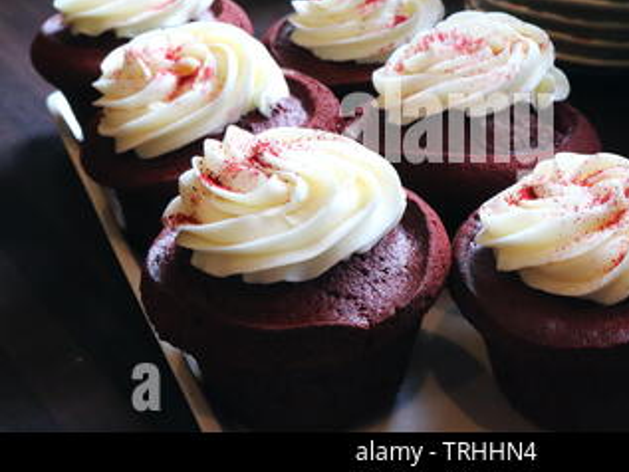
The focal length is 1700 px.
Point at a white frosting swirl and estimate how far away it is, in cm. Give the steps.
Location: (284, 205)
Edges: (165, 217), (403, 191)
Span in pixels = sqrt((403 - 165)^2 + (217 - 191)^2) = 239 px
True span: about 6.0 cm
Distance from the camera = focal length * true span / span in pixels = 1700 * 6.0 / 239 = 42.7 cm
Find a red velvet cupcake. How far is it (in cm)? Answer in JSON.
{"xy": [602, 292], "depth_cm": 41.3}
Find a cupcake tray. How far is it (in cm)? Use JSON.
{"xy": [439, 359], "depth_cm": 44.5}
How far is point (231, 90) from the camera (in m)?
0.497
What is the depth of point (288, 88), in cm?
52.7
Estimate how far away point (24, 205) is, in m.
0.525
